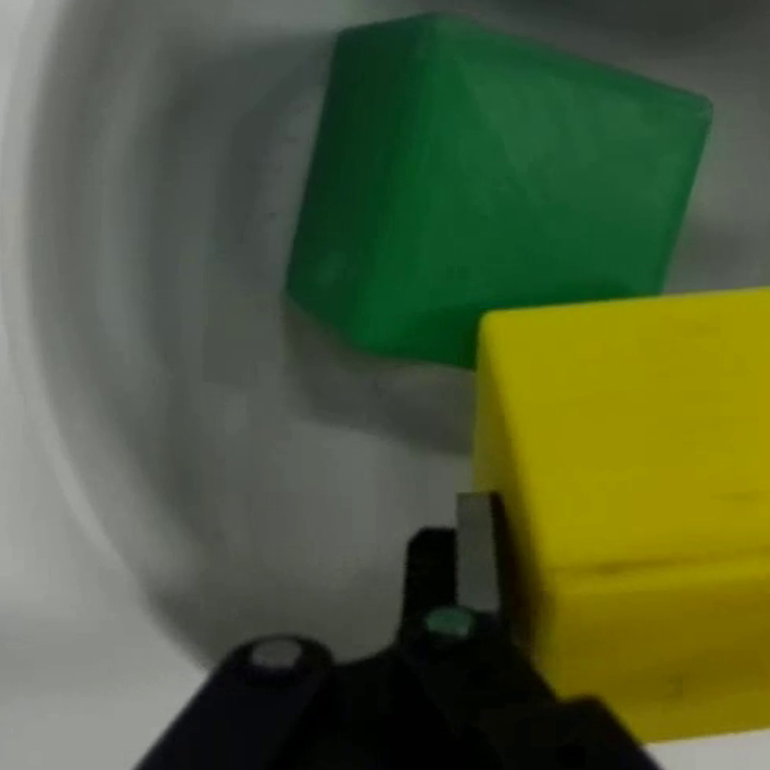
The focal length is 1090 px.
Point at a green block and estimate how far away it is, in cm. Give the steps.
Location: (512, 192)
Edges: (464, 368), (531, 41)
Apparent span = sqrt((531 - 464)^2 + (368 - 41)^2) = 334 px
Real span ≈ 5.0 cm
Depth = focal length * real span / apparent span = 1090 * 5.0 / 334 = 16.3 cm
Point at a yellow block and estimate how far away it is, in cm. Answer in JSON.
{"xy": [686, 424], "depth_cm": 15.2}
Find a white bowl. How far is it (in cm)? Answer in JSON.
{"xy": [146, 440], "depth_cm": 17.4}
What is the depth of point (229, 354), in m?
0.209
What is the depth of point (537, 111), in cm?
16.1
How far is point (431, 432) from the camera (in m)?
0.233
